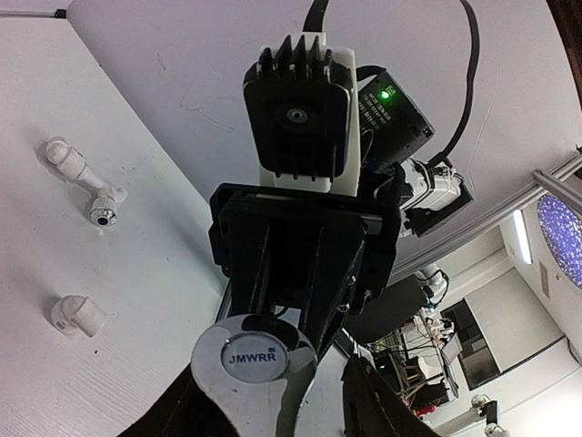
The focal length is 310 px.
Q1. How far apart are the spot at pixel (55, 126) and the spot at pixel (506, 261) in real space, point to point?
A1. About 6639 millimetres.

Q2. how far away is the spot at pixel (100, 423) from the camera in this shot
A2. About 239 millimetres.

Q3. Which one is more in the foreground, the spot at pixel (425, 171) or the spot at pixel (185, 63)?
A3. The spot at pixel (425, 171) is closer to the camera.

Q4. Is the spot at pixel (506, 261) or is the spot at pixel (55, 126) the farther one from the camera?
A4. The farther one is the spot at pixel (506, 261).

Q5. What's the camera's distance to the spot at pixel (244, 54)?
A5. 574 millimetres or so.

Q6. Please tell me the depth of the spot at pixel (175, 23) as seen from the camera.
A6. About 543 millimetres from the camera.

